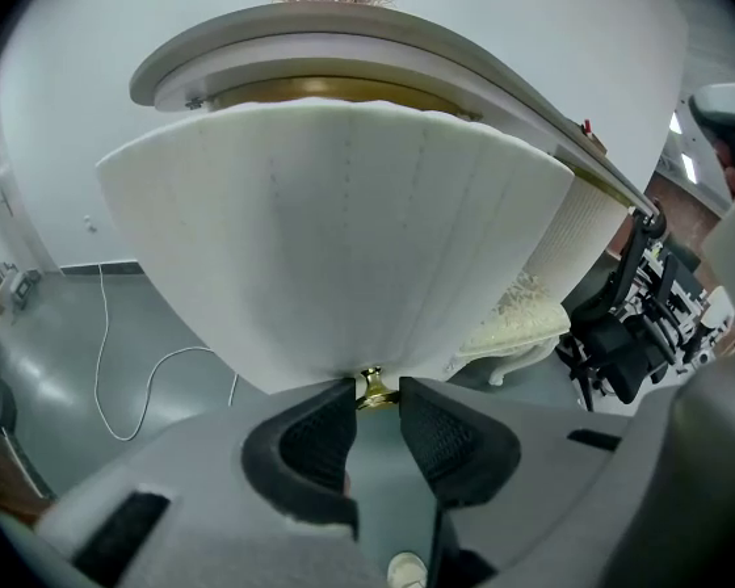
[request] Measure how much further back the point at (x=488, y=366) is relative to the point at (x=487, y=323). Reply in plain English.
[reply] Roughly 0.380 meters farther from the camera.
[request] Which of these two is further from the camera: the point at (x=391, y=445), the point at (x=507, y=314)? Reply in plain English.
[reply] It would be the point at (x=391, y=445).
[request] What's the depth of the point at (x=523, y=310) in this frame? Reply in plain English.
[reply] 0.362 meters.
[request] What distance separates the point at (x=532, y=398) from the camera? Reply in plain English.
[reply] The depth is 0.619 meters.
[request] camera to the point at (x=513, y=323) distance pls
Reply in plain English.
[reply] 0.340 meters from the camera.
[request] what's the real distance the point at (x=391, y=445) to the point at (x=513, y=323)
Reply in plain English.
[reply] Around 0.513 meters.
